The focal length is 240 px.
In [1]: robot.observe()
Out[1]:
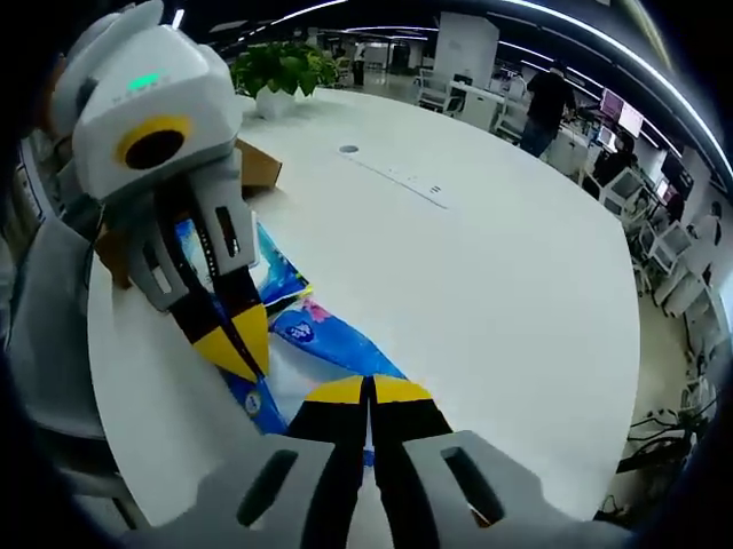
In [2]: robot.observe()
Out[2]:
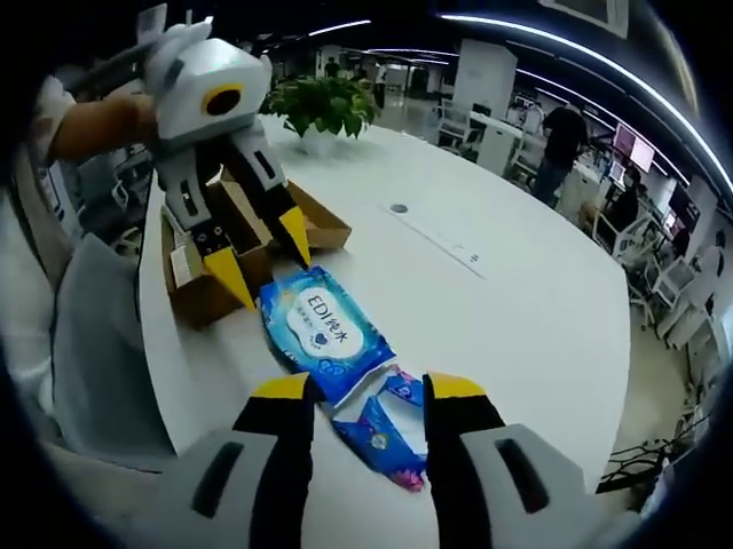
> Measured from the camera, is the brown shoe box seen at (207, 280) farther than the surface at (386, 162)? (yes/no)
no
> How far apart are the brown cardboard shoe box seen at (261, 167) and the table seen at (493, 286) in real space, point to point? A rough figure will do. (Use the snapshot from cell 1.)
344 mm
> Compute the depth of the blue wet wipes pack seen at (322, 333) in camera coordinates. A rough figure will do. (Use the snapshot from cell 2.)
Roughly 280 mm from the viewpoint.
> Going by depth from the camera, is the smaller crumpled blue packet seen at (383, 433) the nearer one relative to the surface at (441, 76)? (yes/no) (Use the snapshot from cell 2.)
yes
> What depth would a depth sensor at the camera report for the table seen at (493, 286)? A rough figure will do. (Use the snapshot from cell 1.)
Depth: 255 mm.
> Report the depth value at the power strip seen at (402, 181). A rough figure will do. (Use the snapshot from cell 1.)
Somewhere near 387 mm.
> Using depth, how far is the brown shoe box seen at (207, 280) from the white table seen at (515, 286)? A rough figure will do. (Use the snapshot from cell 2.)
It's about 519 mm.
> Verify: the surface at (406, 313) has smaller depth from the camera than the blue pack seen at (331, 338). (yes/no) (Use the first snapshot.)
no
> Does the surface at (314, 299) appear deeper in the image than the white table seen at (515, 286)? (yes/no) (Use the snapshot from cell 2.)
no
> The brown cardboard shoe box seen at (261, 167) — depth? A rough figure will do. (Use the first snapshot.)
Estimated at 298 mm.
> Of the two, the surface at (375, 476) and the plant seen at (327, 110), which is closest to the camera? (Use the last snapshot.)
The surface at (375, 476), by the look of it.
